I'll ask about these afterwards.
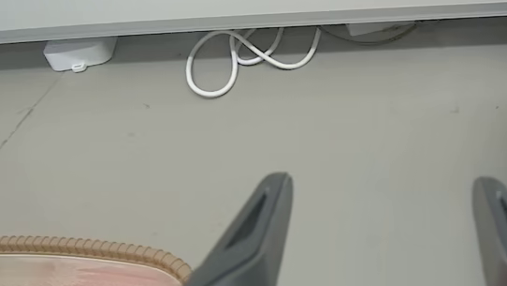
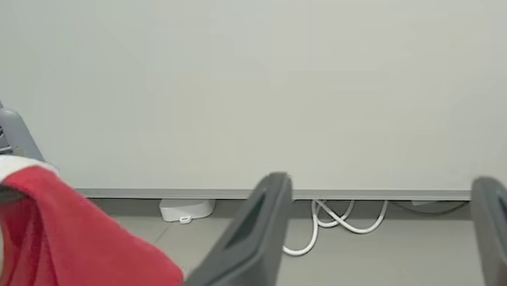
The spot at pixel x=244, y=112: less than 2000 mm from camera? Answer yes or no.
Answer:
yes
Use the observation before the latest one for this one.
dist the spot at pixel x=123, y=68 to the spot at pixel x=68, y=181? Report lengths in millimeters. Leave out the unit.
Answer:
225
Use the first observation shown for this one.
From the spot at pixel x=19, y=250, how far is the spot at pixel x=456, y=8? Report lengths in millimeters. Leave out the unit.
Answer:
540
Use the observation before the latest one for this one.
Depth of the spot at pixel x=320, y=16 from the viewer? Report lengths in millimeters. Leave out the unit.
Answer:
640
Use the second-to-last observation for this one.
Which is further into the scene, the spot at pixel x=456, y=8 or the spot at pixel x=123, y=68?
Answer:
spot at pixel x=123, y=68
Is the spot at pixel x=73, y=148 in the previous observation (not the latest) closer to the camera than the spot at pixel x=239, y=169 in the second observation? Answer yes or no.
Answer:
yes
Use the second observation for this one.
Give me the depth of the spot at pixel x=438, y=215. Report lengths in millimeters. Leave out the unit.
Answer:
763
